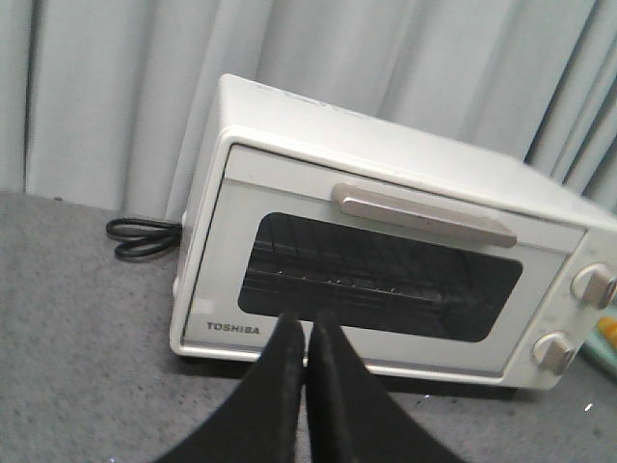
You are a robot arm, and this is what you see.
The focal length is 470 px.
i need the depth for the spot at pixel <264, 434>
6.6 cm.
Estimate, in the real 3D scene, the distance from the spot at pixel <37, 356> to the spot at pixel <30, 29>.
32.8 cm.
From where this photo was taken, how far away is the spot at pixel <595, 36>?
59.9 cm.
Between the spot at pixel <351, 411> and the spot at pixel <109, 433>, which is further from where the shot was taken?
The spot at pixel <109, 433>.
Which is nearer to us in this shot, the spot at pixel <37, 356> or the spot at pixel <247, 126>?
The spot at pixel <247, 126>.
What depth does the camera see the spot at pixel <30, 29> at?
48.6 cm.
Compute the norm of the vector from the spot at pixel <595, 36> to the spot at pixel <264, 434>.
69.3 cm.
